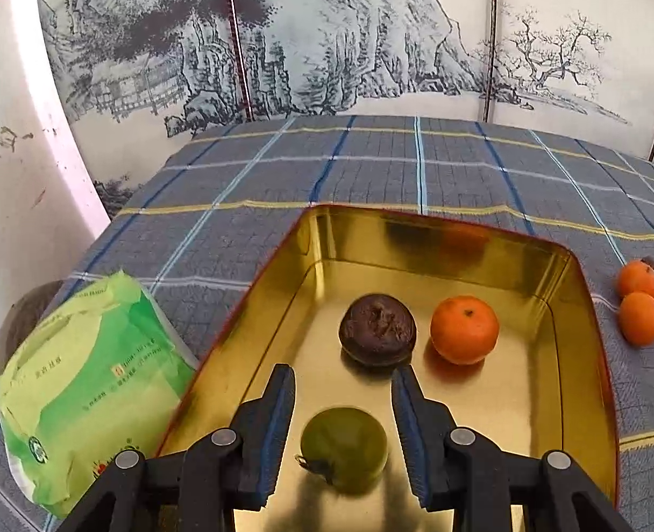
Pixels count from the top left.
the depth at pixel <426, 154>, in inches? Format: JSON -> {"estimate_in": 15.0}
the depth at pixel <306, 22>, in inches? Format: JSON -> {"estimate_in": 19.4}
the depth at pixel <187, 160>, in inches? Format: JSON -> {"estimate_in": 17.5}
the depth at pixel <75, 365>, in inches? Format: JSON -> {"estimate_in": 4.6}
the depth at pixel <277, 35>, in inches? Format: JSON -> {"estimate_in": 20.1}
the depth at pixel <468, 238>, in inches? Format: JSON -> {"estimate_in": 7.5}
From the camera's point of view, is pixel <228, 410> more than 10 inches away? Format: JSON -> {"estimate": false}
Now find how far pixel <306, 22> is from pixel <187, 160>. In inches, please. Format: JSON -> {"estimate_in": 13.3}
